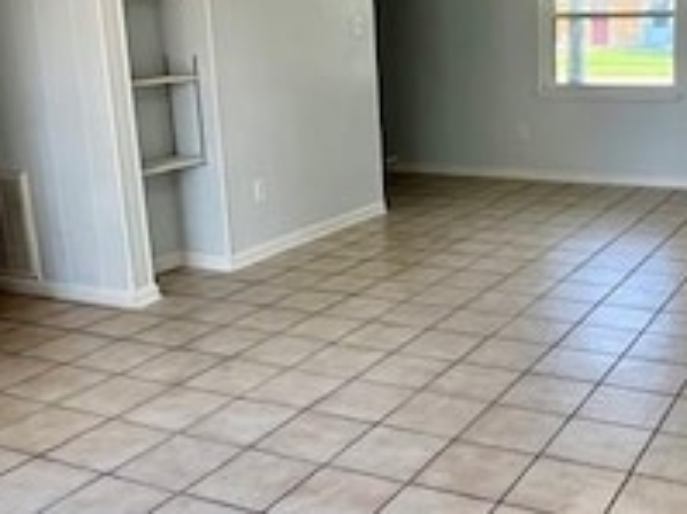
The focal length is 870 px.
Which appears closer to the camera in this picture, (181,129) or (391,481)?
(391,481)

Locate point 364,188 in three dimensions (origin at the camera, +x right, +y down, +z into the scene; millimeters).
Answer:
(197, -487, 6054)

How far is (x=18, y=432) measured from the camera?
130 inches

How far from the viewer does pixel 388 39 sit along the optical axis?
7666 mm

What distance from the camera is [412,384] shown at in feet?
11.0

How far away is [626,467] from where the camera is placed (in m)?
2.60

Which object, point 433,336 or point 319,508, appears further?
point 433,336

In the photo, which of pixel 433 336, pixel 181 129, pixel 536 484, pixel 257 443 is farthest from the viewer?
pixel 181 129

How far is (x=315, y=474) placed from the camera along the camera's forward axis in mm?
2780

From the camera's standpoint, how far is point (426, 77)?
7.57m

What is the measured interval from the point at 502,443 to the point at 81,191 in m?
2.64

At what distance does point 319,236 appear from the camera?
5649mm

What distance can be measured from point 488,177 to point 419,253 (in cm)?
244

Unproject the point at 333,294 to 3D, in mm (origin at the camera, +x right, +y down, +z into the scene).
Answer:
(-6, 180, 4528)

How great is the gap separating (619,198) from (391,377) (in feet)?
11.5

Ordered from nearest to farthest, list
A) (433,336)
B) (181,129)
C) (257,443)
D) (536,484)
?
1. (536,484)
2. (257,443)
3. (433,336)
4. (181,129)

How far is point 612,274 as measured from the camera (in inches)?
177

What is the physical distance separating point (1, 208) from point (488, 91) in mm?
3940

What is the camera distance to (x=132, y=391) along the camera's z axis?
3.55 meters

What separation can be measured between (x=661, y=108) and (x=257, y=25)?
326 centimetres

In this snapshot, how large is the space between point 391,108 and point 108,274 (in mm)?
3864

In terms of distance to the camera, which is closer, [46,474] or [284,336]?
[46,474]

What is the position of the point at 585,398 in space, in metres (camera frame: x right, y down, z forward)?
(0.89, 0.51, 3.09)
